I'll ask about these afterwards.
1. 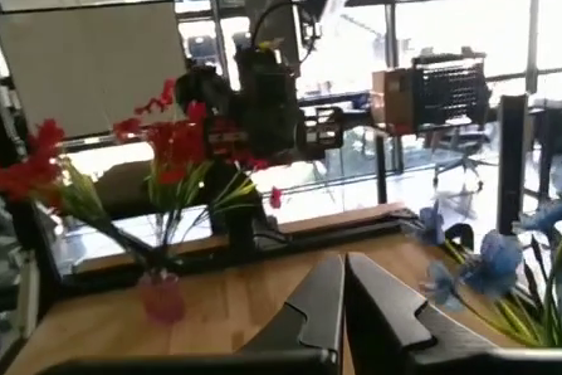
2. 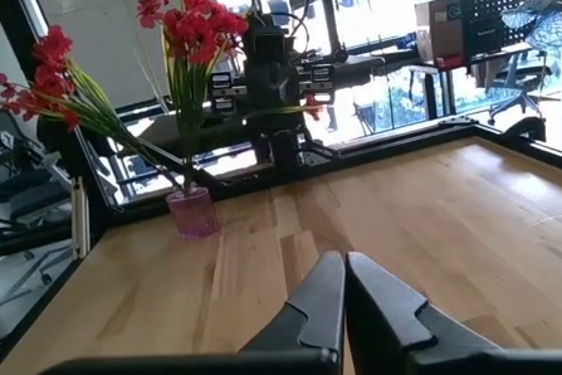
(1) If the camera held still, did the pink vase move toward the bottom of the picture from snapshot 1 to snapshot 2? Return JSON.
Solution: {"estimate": "no"}
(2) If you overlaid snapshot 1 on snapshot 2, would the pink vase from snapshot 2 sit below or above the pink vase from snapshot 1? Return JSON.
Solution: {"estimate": "above"}
